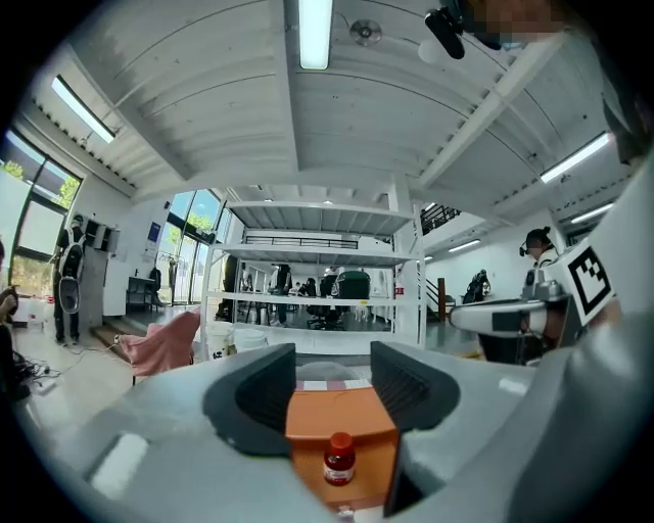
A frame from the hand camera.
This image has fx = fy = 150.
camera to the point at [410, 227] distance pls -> The camera is 1.86 meters from the point at [410, 227].
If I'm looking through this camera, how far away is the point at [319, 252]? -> About 1.25 meters.
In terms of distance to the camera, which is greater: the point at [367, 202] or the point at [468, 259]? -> the point at [367, 202]
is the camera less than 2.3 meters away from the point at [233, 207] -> Yes
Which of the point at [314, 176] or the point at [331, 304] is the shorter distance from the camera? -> That would be the point at [331, 304].
